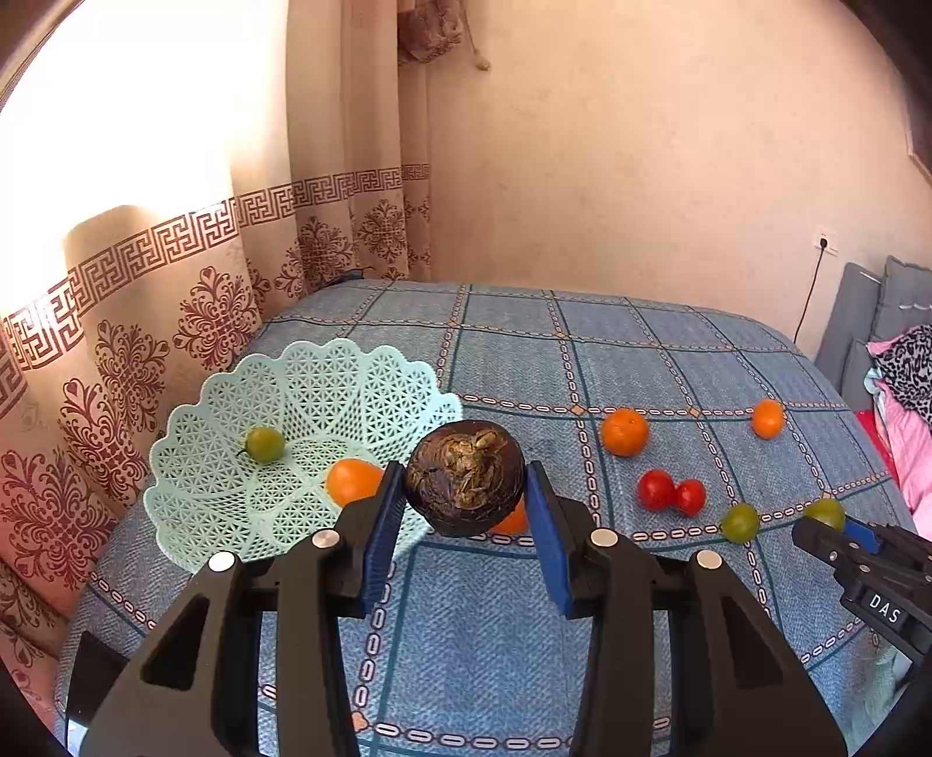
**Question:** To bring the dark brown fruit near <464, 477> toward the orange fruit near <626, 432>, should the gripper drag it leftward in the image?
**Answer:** no

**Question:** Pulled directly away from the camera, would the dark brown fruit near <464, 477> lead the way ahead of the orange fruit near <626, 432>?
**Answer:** no

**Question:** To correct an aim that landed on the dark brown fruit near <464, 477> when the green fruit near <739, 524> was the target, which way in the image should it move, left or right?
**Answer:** right

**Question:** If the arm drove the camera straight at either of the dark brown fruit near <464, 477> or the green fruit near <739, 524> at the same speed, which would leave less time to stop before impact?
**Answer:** the dark brown fruit

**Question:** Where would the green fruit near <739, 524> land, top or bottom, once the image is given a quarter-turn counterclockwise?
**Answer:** top

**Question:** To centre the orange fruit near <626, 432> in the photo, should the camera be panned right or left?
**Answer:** right

